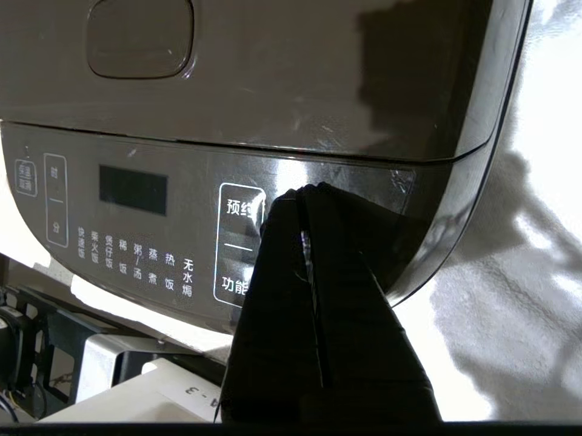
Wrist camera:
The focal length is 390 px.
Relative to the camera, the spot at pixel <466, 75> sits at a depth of 105 mm.
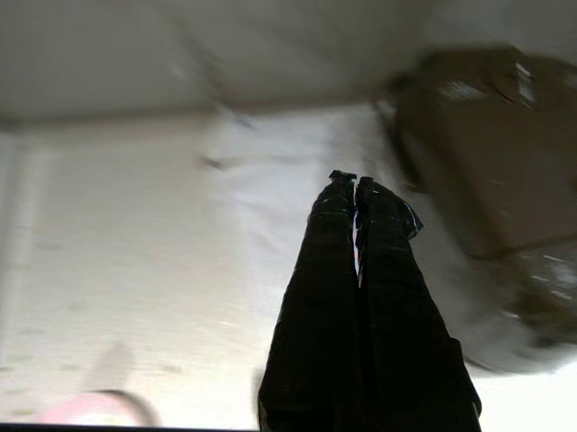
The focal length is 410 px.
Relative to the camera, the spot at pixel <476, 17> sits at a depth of 597 mm.
